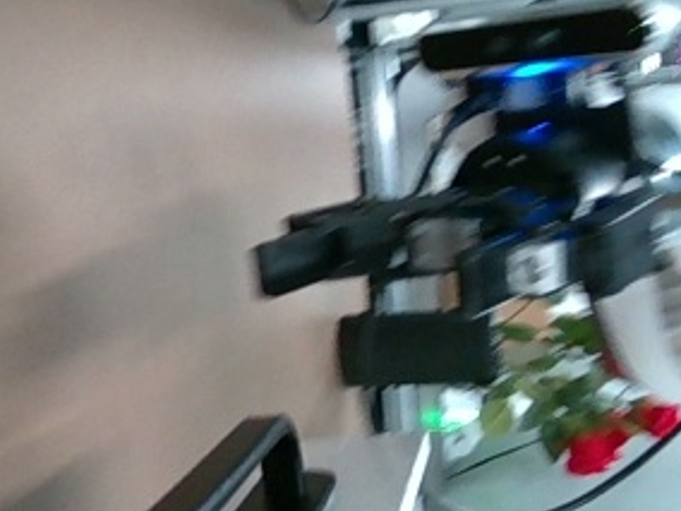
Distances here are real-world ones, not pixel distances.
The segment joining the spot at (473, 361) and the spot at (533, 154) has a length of 74.6 cm.
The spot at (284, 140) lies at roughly 99.3 cm from the camera.
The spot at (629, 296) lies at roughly 44.4 cm from the camera.
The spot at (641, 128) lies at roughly 43.0 cm from the camera.
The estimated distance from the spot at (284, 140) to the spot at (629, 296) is 59.9 cm.
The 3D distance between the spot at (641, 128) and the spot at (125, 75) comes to 30.0 cm.
